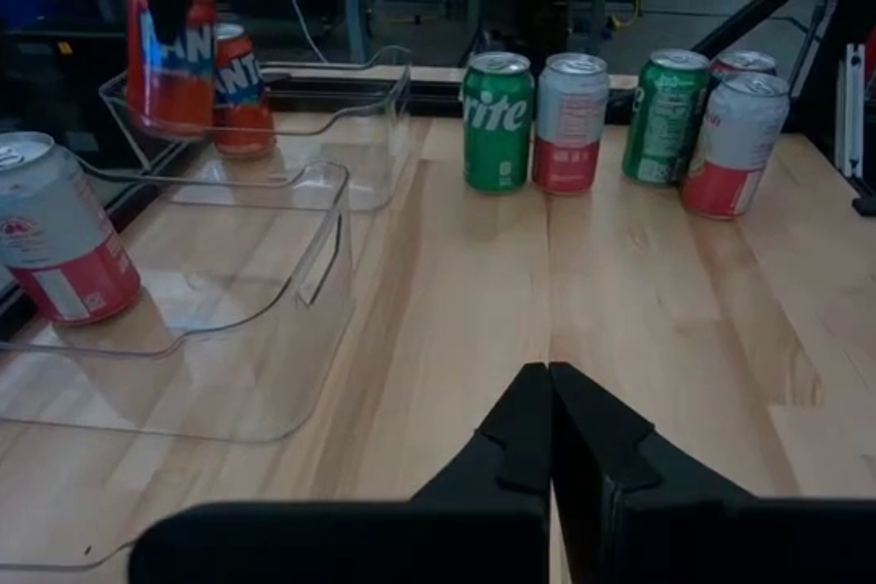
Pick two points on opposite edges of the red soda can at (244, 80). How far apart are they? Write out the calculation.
True size ≈ 12.4 cm
Edge pixels: (244, 31), (244, 156)
Apparent size = 156 - 31 = 125 px
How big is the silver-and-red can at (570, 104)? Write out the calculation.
True size ≈ 12.9 cm
Edge pixels: (557, 194), (578, 54)
Apparent size = √((578 - 557)² + (194 - 54)²) = 142 px
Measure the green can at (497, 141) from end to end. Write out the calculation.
True size ≈ 12.8 cm
Edge pixels: (497, 52), (497, 192)
Apparent size = 192 - 52 = 140 px
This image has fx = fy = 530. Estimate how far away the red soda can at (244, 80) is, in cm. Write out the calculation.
Depth = focal length × true size / apparent size = 530 × 12.4 / 125 = 52.6 cm
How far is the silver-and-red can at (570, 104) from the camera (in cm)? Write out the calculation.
Depth = focal length × true size / apparent size = 530 × 12.9 / 142 = 48.1 cm
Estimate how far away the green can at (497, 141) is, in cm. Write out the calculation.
Depth = focal length × true size / apparent size = 530 × 12.8 / 140 = 48.5 cm
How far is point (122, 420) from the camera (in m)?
0.322
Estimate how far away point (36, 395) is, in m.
0.335
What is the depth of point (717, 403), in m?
0.345
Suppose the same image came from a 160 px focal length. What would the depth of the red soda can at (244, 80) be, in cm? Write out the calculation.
Depth = focal length × true size / apparent size = 160 × 12.4 / 125 = 15.9 cm
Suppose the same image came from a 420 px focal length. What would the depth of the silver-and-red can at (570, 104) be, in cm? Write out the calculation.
Depth = focal length × true size / apparent size = 420 × 12.9 / 142 = 38.2 cm
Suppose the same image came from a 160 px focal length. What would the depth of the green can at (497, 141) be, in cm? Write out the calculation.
Depth = focal length × true size / apparent size = 160 × 12.8 / 140 = 14.6 cm
